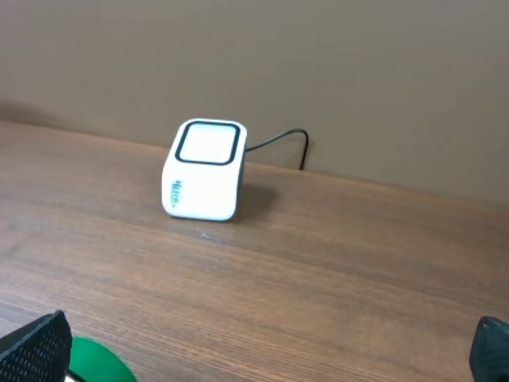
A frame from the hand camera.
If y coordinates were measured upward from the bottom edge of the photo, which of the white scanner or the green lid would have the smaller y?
the green lid
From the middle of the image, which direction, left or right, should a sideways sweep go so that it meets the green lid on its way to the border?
left
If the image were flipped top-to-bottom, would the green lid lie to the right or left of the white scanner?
left
